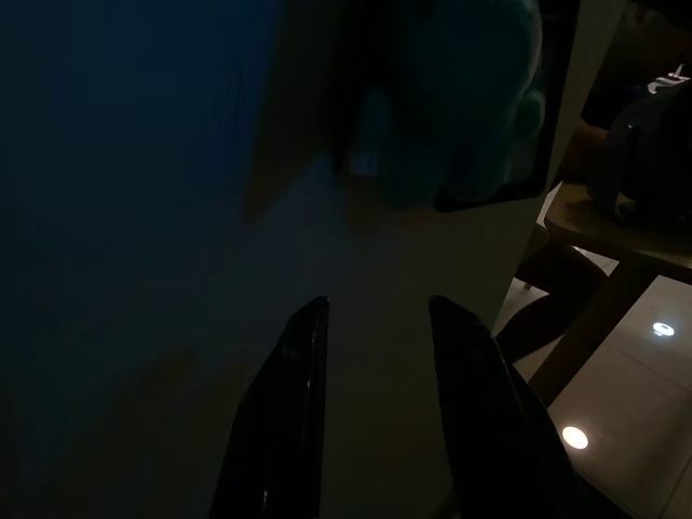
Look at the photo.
which is nearer, the surface at (474,317) or the surface at (238,71)
the surface at (474,317)
which is nearer, the surface at (255,200) or the surface at (222,111)
the surface at (222,111)
which is nearer, the surface at (570,188) or the surface at (256,168)
the surface at (256,168)
